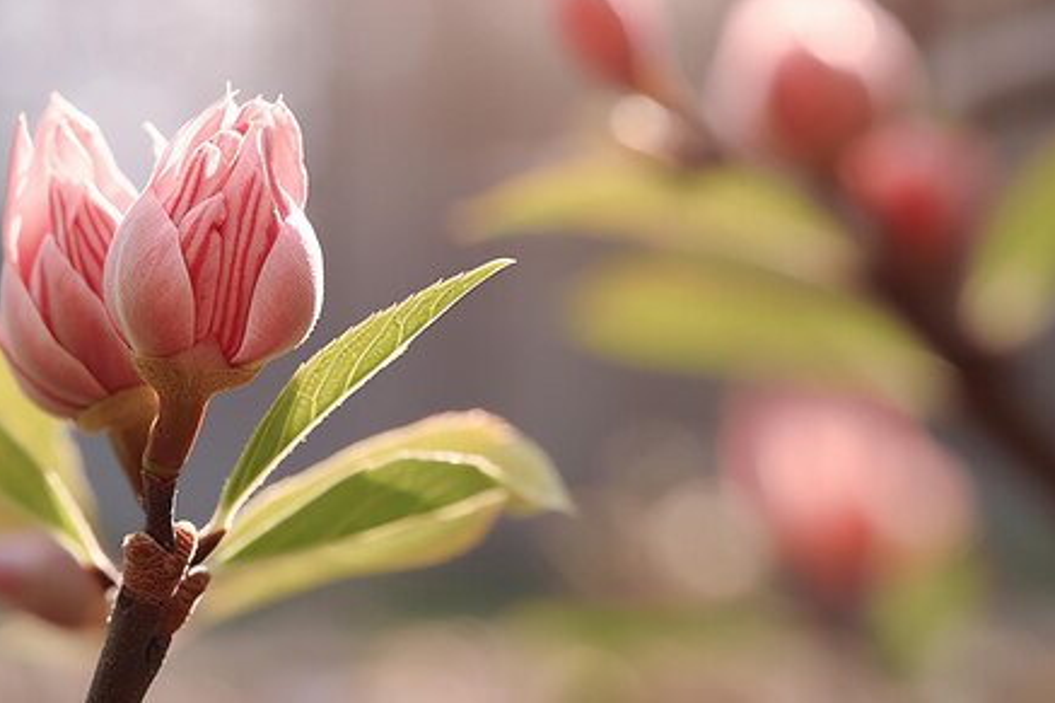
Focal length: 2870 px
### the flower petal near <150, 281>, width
That'd be about 6mm.

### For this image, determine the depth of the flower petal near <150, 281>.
Close to 218mm.

